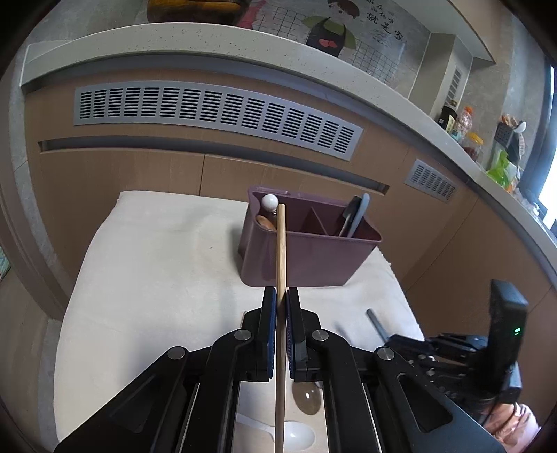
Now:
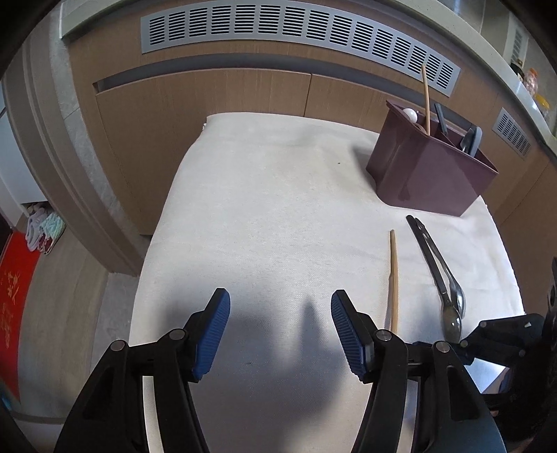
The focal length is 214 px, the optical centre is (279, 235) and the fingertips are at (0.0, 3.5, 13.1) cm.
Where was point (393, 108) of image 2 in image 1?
[251, 199]
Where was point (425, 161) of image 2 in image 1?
[273, 250]
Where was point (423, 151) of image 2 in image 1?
[264, 243]
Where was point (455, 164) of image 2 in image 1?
[313, 248]
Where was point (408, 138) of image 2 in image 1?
[255, 230]
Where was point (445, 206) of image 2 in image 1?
[321, 279]
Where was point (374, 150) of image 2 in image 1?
[242, 234]
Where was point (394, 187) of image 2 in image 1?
[254, 271]
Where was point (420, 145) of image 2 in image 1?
[263, 238]
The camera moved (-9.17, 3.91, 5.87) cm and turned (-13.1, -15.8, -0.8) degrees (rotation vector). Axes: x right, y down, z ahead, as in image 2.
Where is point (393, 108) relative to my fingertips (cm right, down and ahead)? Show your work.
Match in image 1: (251, 199)
Lens distortion: too large to triangulate
Depth ≈ 18.2 cm
Right of the camera ≈ 12.7 cm
Down from the camera ≈ -14.1 cm
Offset = (right, down, depth) − fingertips = (12.7, -14.1, 18.2) − (0.0, 3.5, 13.1) = (12.7, -17.6, 5.1) cm
Between the fingers? no
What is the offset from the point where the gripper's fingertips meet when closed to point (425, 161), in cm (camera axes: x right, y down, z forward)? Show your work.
Match in image 1: (273, 250)
Lens distortion: too large to triangulate
Depth ≈ 17.4 cm
Right of the camera ≈ 15.1 cm
Down from the camera ≈ -7.7 cm
Offset = (right, down, depth) − fingertips = (15.1, -7.7, 17.4) − (0.0, 3.5, 13.1) = (15.1, -11.2, 4.3) cm
Between the fingers? no
